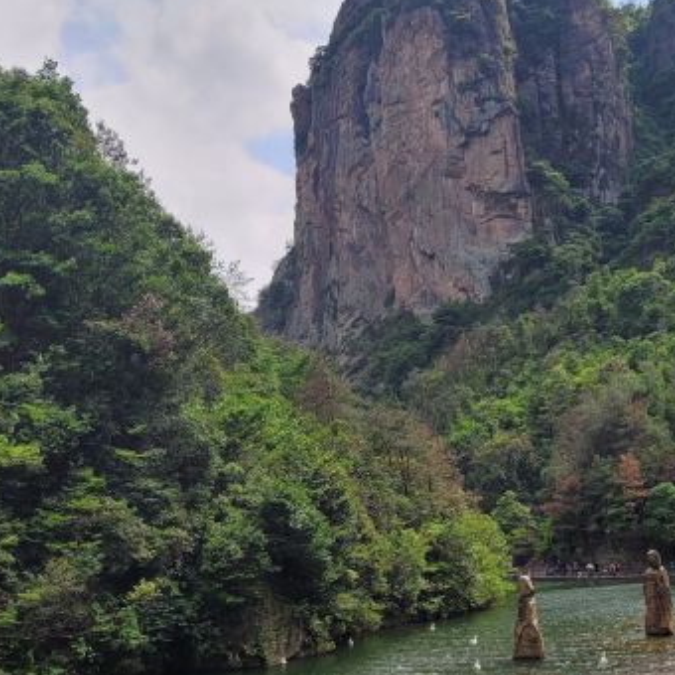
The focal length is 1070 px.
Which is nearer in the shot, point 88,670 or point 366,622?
point 88,670

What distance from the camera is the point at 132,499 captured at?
32485 mm

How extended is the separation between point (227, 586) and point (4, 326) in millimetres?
10823

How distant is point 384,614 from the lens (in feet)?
139

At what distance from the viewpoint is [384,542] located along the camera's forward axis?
41.2 metres

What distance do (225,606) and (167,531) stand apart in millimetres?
3224

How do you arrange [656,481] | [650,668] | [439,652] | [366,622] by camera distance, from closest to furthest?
[650,668]
[439,652]
[366,622]
[656,481]

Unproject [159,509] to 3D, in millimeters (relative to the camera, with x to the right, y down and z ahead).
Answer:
(-5326, 5155, 32406)

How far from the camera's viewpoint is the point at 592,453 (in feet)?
245

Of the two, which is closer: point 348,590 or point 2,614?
point 2,614

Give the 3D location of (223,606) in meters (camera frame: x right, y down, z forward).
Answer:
(-3.43, 8.11, 32.50)

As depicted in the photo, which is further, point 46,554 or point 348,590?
point 348,590

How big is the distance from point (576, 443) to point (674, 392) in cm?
823

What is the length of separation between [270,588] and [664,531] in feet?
130

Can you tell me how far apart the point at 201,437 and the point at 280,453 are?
4.70m

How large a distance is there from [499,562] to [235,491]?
26.9 meters

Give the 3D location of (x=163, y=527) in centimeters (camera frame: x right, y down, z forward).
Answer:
(-516, 564, 3209)

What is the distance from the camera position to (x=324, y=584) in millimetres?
35344

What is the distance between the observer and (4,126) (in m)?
36.3

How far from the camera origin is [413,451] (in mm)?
51430

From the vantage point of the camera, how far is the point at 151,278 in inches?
1529

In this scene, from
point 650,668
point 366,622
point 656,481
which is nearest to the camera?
point 650,668

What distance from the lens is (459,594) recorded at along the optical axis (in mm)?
47735
